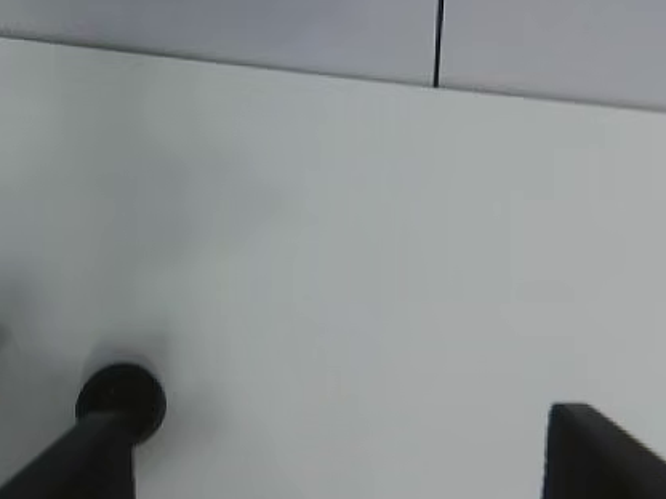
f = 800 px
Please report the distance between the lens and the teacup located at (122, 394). 479 millimetres
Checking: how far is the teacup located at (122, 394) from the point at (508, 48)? 319 millimetres
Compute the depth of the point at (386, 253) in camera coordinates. 527 millimetres
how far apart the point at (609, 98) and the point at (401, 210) 158 millimetres
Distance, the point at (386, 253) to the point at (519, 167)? 111 millimetres
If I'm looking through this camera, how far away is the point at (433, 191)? 542 millimetres
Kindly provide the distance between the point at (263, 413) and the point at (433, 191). 186 millimetres
